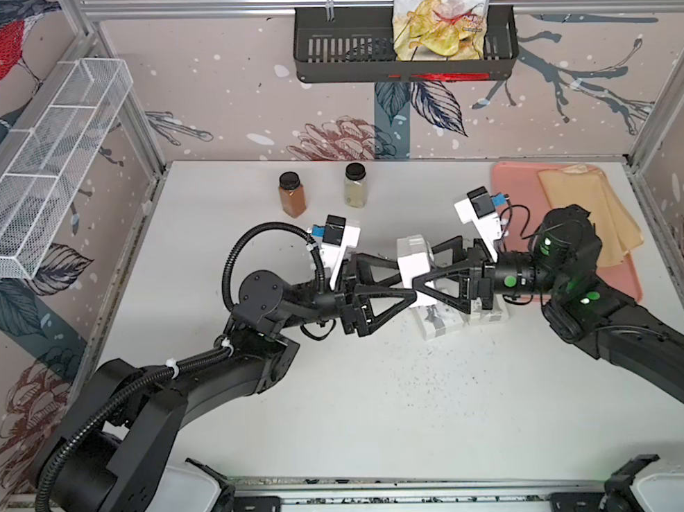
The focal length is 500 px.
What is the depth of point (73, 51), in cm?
93.0
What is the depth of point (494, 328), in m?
0.94
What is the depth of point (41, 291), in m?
0.86
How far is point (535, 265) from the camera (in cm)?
64.5
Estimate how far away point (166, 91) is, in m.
1.12
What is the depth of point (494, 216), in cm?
63.8
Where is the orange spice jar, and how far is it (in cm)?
(294, 199), 109.5 cm
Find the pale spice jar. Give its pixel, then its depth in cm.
(355, 183), 108.7 cm
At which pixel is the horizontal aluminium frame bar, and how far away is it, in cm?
(93, 3), 93.7 cm
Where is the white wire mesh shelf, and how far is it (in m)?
(20, 204), 0.744 m
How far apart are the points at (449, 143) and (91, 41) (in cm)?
79.7
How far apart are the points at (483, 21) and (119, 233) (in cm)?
90.1
